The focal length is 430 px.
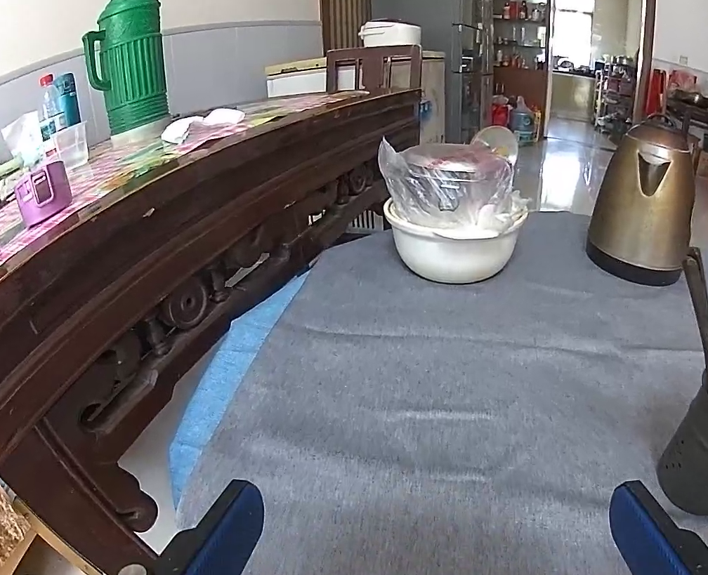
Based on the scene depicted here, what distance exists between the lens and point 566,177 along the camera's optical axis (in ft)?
9.39

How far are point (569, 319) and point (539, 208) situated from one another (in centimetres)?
211.3

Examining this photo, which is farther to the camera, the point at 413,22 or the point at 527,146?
the point at 527,146

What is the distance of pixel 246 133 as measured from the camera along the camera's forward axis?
1.647 feet

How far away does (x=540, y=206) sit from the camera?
7.768ft

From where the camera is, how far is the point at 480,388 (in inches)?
14.55

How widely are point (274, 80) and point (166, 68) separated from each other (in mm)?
492

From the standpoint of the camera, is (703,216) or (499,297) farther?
(703,216)

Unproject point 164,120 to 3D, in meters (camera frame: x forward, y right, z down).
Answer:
(0.730, -0.371, -0.329)

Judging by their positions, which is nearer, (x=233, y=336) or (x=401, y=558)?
(x=401, y=558)

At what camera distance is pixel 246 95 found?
1.81 meters

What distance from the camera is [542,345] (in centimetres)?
40.9

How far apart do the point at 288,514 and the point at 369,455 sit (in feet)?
0.26

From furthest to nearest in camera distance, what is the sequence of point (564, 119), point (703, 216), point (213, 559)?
point (564, 119) → point (703, 216) → point (213, 559)

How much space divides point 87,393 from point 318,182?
1.421 feet

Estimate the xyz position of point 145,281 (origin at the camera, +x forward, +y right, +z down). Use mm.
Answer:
(387, -203, -14)

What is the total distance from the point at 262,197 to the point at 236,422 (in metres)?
0.28

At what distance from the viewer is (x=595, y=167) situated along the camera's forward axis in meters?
3.12

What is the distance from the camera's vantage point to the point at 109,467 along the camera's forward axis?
35.5cm

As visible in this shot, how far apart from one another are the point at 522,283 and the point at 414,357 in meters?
0.20

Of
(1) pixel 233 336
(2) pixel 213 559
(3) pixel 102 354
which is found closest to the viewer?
(2) pixel 213 559

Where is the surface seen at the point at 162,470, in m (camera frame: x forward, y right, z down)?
(0.423, -0.225, 0.192)

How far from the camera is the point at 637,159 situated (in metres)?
0.45
